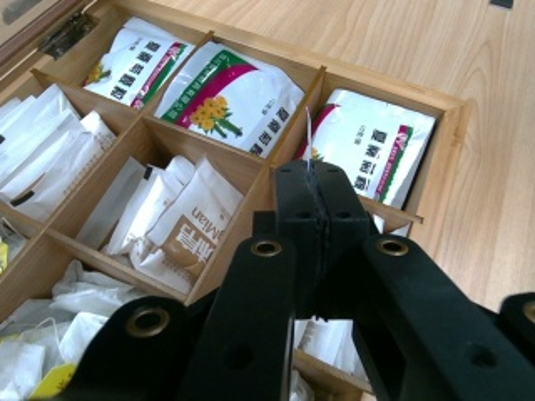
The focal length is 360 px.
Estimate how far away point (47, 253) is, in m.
0.15
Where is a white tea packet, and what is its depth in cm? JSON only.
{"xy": [370, 134], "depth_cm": 18.9}
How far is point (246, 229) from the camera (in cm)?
16.2
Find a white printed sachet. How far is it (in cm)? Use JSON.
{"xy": [233, 97], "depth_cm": 19.5}
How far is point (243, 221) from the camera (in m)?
0.16
